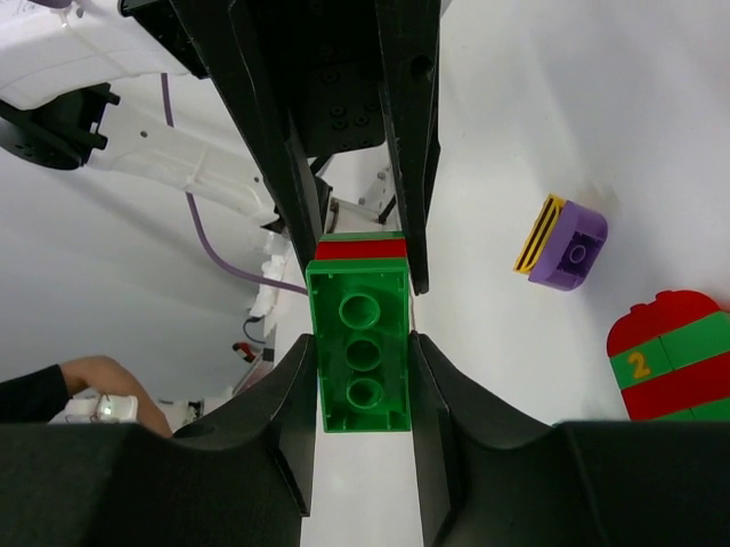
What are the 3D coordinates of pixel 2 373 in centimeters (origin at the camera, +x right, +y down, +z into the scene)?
(-129.3, 33.0, 154.8)

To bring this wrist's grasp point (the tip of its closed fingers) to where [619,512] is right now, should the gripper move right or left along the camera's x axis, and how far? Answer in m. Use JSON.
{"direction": "right", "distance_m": 0.020}

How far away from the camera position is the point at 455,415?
0.262ft

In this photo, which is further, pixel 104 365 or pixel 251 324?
pixel 251 324

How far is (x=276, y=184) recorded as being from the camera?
160 millimetres

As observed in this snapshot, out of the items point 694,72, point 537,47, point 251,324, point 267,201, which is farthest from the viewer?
point 251,324

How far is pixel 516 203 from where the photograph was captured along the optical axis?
1.322ft

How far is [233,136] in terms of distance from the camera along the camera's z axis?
0.92 meters

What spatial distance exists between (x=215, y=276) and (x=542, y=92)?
1108 mm

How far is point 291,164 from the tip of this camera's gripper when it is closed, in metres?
0.07

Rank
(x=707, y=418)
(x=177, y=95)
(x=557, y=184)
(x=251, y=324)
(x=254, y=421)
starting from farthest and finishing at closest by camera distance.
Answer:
1. (x=251, y=324)
2. (x=177, y=95)
3. (x=557, y=184)
4. (x=707, y=418)
5. (x=254, y=421)

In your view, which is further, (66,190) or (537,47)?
(66,190)

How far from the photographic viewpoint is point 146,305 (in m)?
1.38

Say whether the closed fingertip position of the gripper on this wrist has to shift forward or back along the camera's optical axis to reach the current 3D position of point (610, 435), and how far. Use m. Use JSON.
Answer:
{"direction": "back", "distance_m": 0.115}

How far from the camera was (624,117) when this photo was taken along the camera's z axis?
1.046 feet

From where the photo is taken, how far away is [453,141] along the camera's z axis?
52.3 cm

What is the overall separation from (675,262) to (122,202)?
43.96 inches

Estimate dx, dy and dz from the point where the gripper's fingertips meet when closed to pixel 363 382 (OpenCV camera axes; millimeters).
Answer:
(-1, 14, 3)

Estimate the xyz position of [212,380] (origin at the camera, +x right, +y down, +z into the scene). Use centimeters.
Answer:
(-65.4, 41.2, 182.0)

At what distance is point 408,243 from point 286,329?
2.652ft

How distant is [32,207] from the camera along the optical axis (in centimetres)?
103.1

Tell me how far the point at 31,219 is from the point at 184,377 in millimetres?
890

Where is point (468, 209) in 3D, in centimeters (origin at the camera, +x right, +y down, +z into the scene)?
(9.9, -7.3, 46.7)

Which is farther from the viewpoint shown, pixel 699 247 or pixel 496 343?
pixel 496 343

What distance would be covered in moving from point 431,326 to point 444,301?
31 mm

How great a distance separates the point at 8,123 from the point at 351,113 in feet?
1.12

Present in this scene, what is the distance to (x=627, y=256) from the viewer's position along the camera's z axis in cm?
29.4
